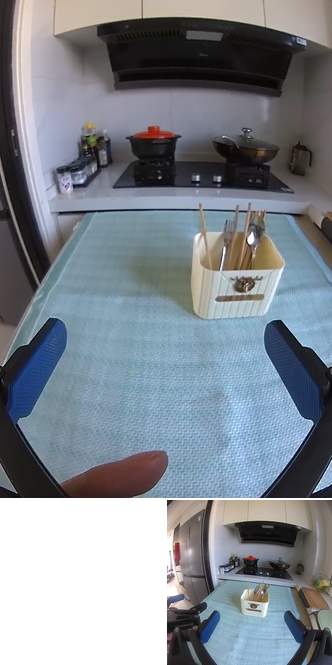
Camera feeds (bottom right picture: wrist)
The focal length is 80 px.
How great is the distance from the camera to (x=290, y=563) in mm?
1193

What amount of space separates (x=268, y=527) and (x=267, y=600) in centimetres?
97.3

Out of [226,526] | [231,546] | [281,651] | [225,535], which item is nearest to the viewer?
[281,651]

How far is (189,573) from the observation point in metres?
1.069

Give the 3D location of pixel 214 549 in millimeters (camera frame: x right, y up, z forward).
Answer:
(-440, 421, 853)

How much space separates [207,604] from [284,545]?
1.341 metres

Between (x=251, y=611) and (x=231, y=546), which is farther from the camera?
(x=231, y=546)

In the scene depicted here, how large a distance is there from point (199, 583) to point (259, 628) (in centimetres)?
112.3

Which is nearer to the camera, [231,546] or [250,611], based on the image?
[250,611]

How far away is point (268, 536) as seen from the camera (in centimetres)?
99.9

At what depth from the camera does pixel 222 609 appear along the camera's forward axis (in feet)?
1.644

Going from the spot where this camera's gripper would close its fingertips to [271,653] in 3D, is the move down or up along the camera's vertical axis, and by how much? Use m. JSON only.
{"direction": "down", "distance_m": 0.272}

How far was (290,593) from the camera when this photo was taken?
2.228 ft

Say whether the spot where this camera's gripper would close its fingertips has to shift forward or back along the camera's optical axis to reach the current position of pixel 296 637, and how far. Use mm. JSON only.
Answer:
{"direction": "back", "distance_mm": 63}

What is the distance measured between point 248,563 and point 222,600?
2.166 ft

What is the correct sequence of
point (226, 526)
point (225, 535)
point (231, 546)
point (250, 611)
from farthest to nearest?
1. point (231, 546)
2. point (225, 535)
3. point (226, 526)
4. point (250, 611)

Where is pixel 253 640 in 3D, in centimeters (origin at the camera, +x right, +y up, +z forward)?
(1.6, -28.2, 30.4)

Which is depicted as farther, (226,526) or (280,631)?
(226,526)

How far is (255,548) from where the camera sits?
4.134ft

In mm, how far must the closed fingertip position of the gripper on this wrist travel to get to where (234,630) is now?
326

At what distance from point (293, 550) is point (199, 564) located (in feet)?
4.841

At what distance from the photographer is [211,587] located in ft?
3.305

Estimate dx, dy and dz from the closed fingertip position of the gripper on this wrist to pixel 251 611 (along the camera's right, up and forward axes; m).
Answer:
(0.003, -0.129, 0.314)

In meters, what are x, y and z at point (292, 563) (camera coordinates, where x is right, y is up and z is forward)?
(0.740, 0.339, 1.182)

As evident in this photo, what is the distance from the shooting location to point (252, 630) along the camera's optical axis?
360 mm

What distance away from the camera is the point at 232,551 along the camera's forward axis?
1.342m

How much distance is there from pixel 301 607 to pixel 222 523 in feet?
4.522
